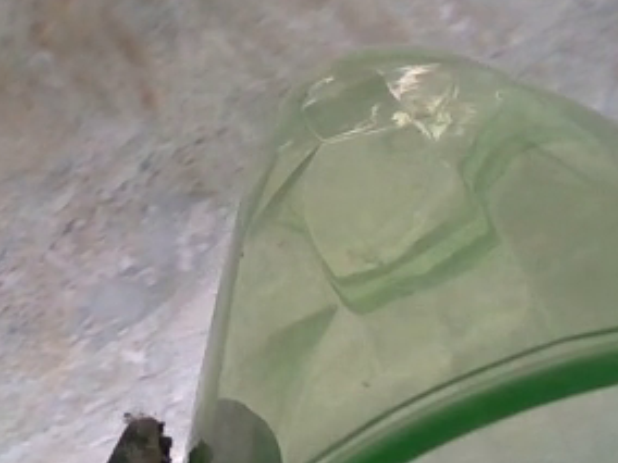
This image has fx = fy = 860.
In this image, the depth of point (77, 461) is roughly twenty-three centimetres.
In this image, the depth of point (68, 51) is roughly twenty-one centimetres.
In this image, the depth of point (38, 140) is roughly twenty-one centimetres.
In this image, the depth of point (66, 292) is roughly twenty-two centimetres.
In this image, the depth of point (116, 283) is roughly twenty-two centimetres.
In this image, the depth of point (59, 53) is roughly twenty-one centimetres.
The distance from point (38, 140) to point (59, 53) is two centimetres.
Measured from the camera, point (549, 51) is twenty-six centimetres away.
